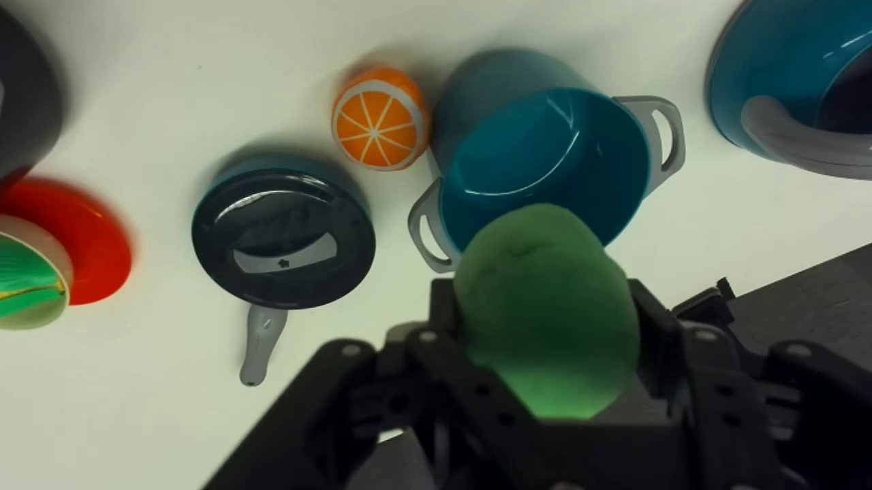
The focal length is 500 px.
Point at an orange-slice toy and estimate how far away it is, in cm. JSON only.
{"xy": [378, 122], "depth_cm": 26.0}
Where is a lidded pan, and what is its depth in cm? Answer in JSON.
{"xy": [285, 232], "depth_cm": 30.6}
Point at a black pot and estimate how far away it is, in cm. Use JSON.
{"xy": [24, 115], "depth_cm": 22.7}
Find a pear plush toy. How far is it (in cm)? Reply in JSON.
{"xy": [545, 305], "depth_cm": 14.1}
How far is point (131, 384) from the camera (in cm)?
41.3
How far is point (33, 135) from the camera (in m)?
0.239
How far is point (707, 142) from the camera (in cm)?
35.6
